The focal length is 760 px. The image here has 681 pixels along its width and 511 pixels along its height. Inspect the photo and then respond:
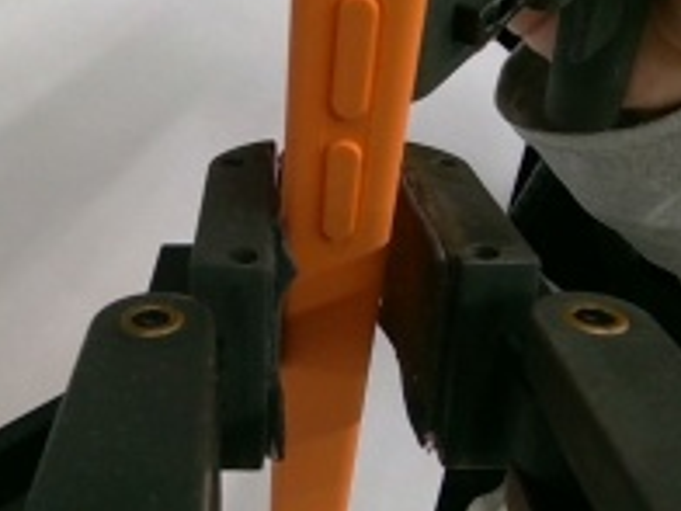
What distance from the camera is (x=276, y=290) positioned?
8.6cm

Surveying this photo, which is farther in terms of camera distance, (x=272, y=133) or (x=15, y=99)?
(x=272, y=133)

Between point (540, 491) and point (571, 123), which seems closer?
point (540, 491)

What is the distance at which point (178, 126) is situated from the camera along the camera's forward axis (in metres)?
0.29

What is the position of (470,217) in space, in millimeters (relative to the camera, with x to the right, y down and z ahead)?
(15, -5, 91)

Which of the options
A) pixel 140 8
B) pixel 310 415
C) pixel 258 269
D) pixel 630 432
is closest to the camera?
pixel 630 432

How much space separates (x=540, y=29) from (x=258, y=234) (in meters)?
0.16

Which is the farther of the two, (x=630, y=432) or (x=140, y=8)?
(x=140, y=8)

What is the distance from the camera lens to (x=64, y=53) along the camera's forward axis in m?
0.27

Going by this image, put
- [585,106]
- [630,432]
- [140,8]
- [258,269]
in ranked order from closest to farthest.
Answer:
[630,432] < [258,269] < [585,106] < [140,8]

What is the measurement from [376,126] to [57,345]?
0.15 metres

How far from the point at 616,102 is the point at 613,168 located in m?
0.03

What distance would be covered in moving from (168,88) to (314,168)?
0.22 meters

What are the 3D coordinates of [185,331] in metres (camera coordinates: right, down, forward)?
(-0.015, 0.007, 0.072)

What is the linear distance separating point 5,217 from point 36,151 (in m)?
0.03

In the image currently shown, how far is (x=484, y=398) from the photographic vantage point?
85 mm

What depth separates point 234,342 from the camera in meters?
0.08

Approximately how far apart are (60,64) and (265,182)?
0.638 feet

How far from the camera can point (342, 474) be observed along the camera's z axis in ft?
0.38

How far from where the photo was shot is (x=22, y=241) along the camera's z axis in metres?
0.22

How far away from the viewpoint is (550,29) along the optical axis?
8.64 inches

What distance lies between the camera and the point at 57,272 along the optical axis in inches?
8.68

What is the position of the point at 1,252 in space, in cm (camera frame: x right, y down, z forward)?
(-9.8, -0.1, 21.2)
